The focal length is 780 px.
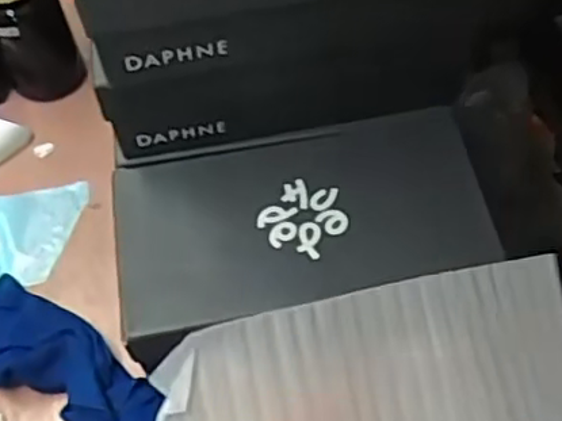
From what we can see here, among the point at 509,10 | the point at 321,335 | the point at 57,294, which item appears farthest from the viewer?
the point at 509,10

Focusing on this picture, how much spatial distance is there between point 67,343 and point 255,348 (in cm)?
24.1

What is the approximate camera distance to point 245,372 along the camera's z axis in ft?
1.505

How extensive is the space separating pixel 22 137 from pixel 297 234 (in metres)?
0.329

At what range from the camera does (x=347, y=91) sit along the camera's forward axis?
0.629 m

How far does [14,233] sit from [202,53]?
0.287 m

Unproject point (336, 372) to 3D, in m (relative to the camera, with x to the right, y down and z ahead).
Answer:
(0.034, 0.100, 0.475)

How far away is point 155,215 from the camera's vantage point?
0.628 meters

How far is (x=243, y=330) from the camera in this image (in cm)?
46.1

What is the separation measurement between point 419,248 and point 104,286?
0.902 ft

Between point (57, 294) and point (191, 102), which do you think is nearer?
point (191, 102)

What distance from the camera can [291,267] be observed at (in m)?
0.599

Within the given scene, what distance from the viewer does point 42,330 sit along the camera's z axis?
0.652m

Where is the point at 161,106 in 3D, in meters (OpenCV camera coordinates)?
(-0.090, -0.079, 0.602)

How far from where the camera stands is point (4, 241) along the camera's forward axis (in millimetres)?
724

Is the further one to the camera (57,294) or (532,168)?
(532,168)

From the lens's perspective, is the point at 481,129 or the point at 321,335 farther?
the point at 481,129

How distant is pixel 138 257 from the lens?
23.90 inches

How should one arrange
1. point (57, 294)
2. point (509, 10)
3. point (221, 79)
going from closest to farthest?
point (221, 79) → point (57, 294) → point (509, 10)

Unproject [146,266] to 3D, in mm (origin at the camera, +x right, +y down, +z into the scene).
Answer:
(-103, 43, 605)

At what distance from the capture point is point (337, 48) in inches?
22.64

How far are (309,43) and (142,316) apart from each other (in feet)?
0.763

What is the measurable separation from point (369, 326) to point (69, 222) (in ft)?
1.195
